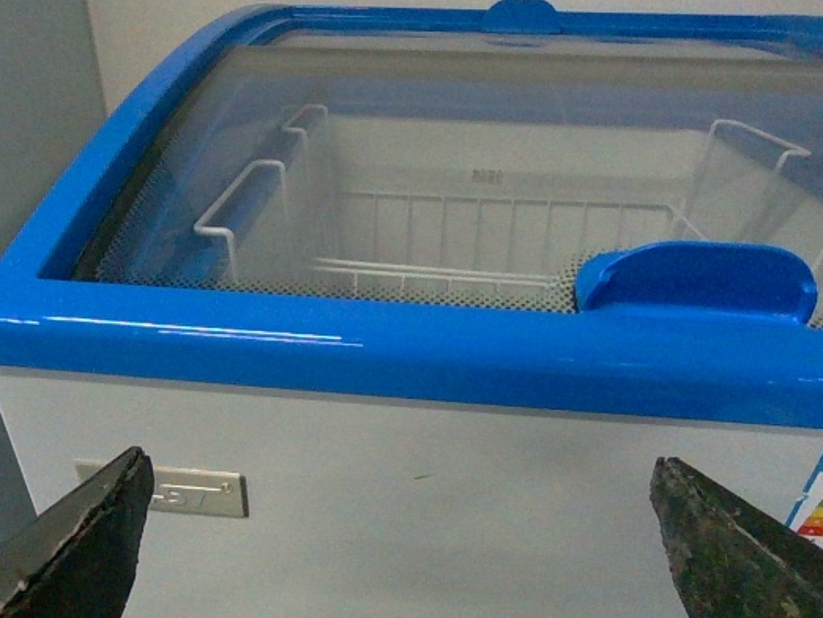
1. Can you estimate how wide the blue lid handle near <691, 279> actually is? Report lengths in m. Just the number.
0.025
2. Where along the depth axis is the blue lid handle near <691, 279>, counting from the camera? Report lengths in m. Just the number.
0.225
